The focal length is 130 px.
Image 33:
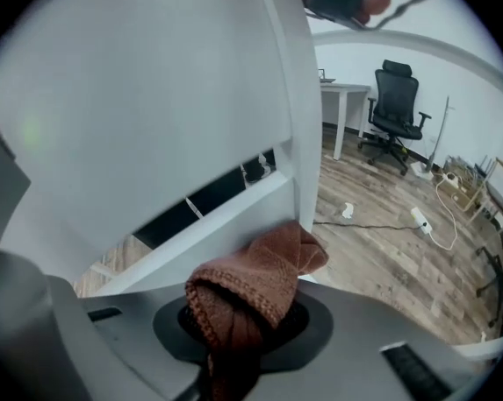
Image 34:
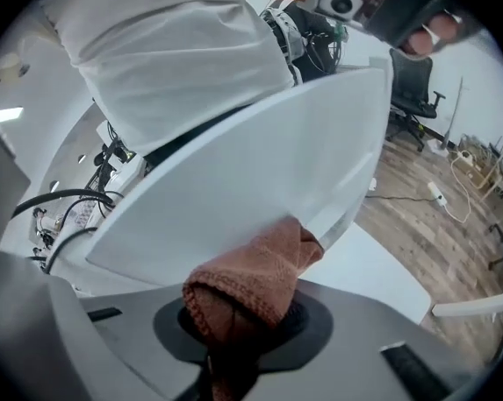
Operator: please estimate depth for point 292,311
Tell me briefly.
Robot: In this image, the depth of point 292,311 is roughly 6.0cm.
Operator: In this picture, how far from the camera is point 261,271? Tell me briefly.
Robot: From the viewpoint of this photo, point 261,271 is 7.2cm away.
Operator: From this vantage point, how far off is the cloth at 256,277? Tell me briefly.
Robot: Looking through the camera, the cloth at 256,277 is about 6.6cm away.
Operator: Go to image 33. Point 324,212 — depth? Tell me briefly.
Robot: Looking through the camera, point 324,212 is about 86.5cm away.
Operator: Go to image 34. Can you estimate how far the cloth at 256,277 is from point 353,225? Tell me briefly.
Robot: The direct distance between point 353,225 and the cloth at 256,277 works out to 43.9cm.
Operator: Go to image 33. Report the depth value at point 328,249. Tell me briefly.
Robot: The camera sees point 328,249 at a depth of 69.3cm.
